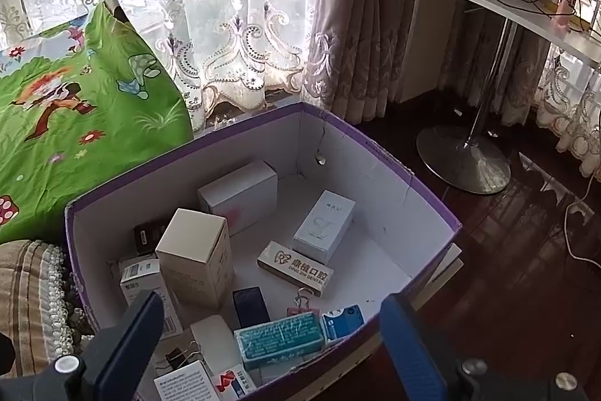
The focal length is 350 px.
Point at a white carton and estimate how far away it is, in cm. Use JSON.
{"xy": [239, 188], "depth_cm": 37.6}
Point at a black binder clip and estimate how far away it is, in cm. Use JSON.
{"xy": [180, 355], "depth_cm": 29.5}
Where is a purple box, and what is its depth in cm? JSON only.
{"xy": [408, 189], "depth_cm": 32.8}
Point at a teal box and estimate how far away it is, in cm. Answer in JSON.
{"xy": [279, 338], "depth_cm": 26.8}
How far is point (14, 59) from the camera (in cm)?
58.7
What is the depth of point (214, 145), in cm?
37.3
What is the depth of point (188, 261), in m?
0.28
